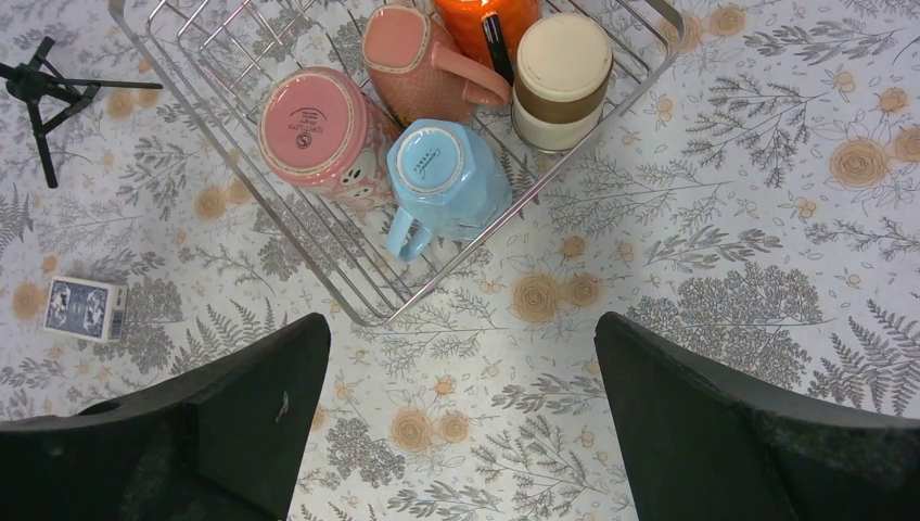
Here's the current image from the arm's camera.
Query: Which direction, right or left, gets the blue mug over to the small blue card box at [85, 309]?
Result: left
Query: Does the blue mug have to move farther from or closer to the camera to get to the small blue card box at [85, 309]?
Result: farther
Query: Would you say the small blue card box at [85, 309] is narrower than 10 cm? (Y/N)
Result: Y
